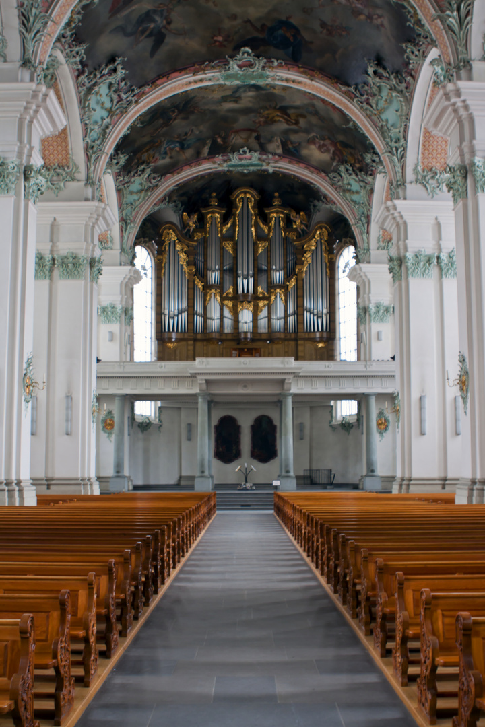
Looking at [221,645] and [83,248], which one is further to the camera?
[83,248]

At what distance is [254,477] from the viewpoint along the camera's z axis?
95.9 ft

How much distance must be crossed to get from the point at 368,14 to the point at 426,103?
2.29 metres

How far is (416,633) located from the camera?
404 centimetres

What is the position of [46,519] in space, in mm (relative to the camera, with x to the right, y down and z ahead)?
(-2196, 1750, 7930)

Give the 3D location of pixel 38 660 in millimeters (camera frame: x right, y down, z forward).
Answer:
(-1010, 1474, 3502)

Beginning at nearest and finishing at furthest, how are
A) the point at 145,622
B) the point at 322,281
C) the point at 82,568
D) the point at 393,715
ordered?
1. the point at 393,715
2. the point at 82,568
3. the point at 145,622
4. the point at 322,281

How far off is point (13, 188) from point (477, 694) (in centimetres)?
1028

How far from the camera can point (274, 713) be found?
3.76 metres

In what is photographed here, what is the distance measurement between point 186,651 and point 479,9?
435 inches

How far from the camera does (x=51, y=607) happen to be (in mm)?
3541

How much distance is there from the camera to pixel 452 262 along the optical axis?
1675 cm

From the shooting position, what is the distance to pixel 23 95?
11180mm

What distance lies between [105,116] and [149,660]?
14833 mm

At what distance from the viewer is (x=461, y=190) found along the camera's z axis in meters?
11.7

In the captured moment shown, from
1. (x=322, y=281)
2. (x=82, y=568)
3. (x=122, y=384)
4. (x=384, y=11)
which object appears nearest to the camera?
(x=82, y=568)

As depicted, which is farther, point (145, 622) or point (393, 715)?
point (145, 622)

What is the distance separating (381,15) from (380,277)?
10.2m

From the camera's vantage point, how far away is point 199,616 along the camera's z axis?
6086 millimetres

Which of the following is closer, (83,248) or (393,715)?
(393,715)

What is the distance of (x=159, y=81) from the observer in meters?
18.0

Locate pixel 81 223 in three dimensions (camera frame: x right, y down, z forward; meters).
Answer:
(-3.78, -3.29, 16.55)

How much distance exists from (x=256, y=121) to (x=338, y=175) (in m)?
3.20
